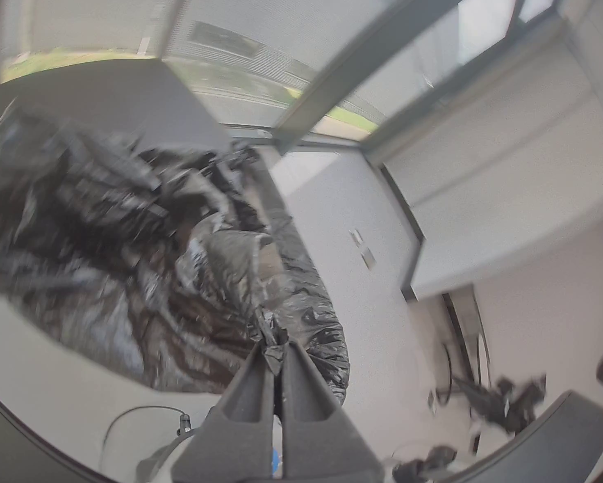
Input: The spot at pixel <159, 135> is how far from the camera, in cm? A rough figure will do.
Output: I'd estimate 24 cm.
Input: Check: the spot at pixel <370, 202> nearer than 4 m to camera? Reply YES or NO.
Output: YES
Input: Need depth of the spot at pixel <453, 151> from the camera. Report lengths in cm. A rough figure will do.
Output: It's about 195 cm away.
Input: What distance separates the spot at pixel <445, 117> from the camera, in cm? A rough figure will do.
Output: That's 169 cm.
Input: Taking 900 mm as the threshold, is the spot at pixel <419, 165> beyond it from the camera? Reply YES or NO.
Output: YES
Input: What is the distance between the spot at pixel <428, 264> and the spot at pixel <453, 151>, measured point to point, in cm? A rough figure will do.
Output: Just about 128 cm.
